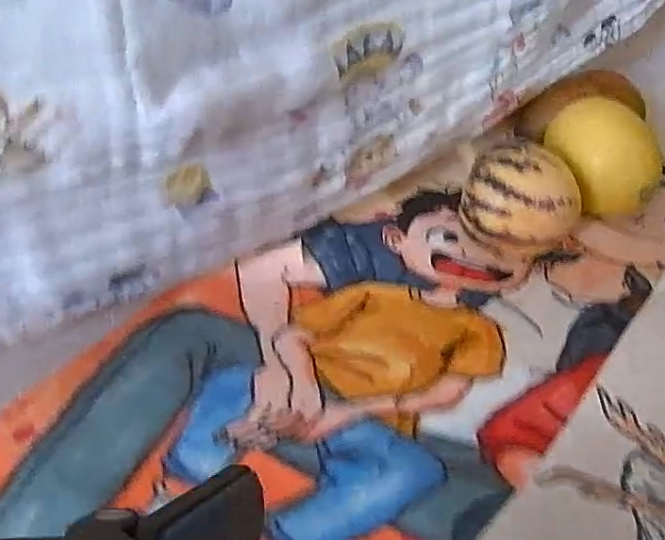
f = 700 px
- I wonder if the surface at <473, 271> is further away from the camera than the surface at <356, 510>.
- yes
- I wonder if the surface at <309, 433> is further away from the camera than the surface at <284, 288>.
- no
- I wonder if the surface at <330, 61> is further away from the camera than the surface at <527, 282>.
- no
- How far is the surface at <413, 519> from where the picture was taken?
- From where the picture was taken, the surface at <413, 519> is about 18.5 cm away.
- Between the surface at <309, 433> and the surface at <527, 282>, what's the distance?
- The surface at <309, 433> and the surface at <527, 282> are 12.1 cm apart.
